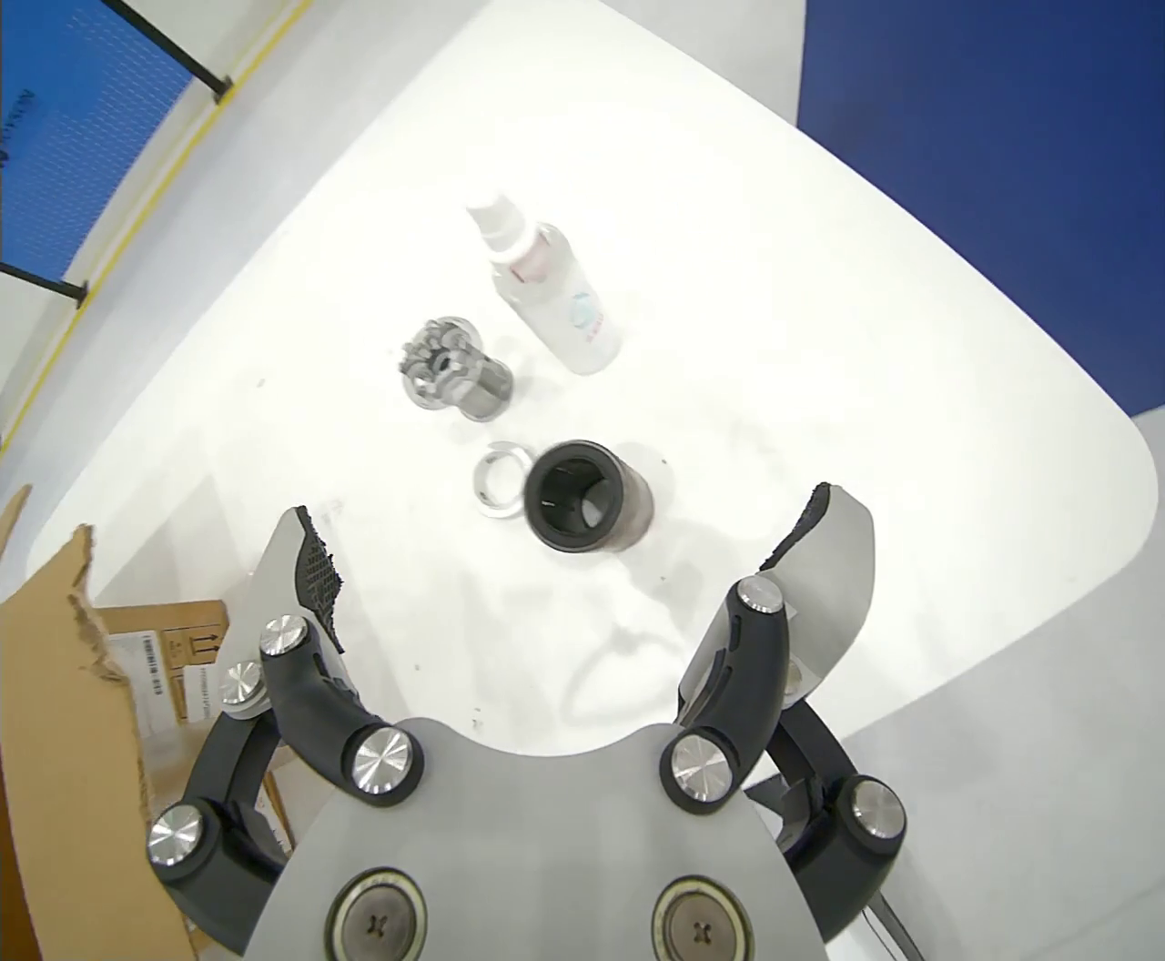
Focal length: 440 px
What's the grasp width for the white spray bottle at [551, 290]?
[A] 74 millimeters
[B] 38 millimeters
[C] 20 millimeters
B
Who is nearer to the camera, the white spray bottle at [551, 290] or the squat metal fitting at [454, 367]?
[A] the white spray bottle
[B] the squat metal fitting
A
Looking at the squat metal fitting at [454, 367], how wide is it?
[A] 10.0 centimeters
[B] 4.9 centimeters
B
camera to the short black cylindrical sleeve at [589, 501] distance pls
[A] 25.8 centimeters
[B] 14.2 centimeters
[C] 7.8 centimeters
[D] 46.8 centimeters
A
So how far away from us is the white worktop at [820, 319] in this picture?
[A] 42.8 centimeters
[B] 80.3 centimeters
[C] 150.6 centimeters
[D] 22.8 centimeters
D
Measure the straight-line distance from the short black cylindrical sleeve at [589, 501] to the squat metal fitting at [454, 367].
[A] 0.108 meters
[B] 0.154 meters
A
